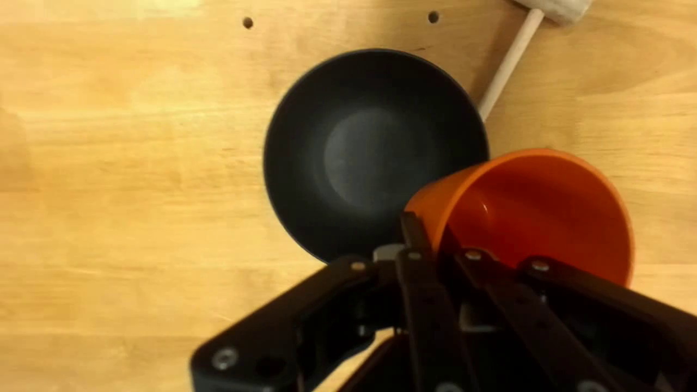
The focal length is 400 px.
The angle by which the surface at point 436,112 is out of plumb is 29°.
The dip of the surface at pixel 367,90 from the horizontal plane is 56°.
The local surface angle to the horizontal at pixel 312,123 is 57°.
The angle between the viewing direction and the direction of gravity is 13°.
